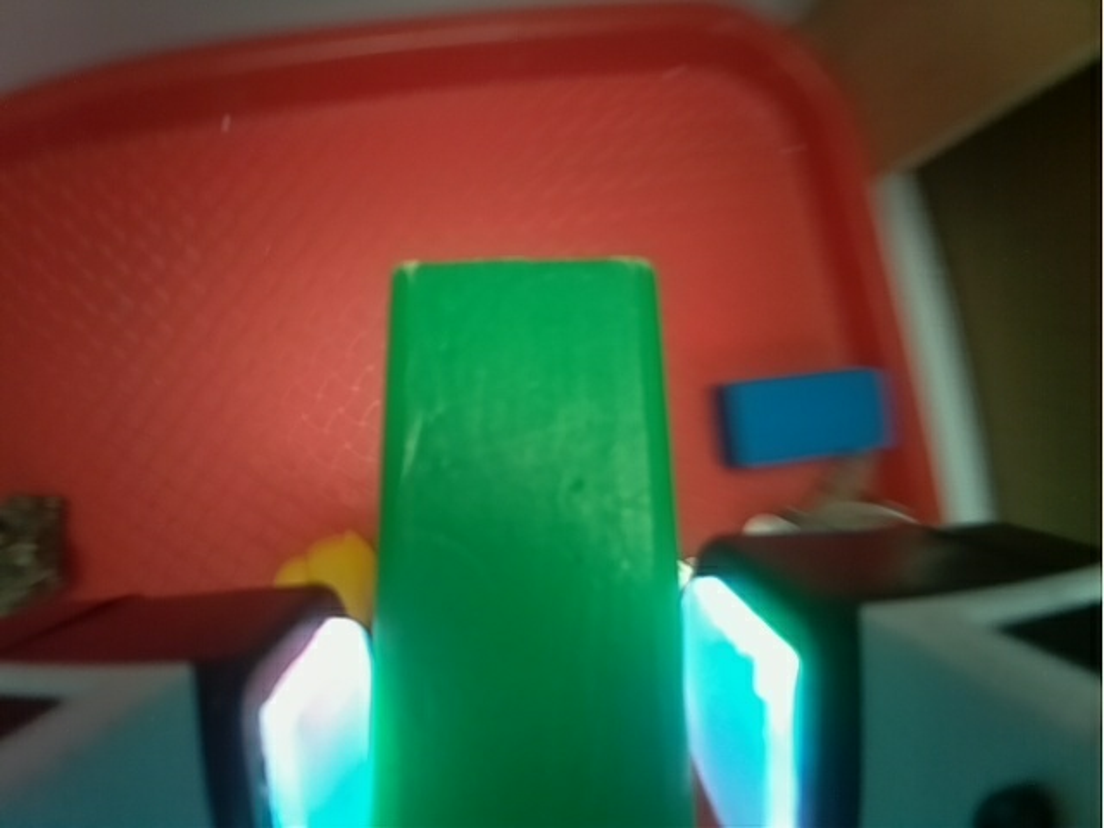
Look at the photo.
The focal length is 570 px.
Stitching this image onto the left end of a panorama, would the red tray located at <213, 207> sit nearer the stitch line than the far edge? -> no
If the red tray located at <213, 207> were nudged toward the picture's centre line, which way would it travel, right or left? -> right
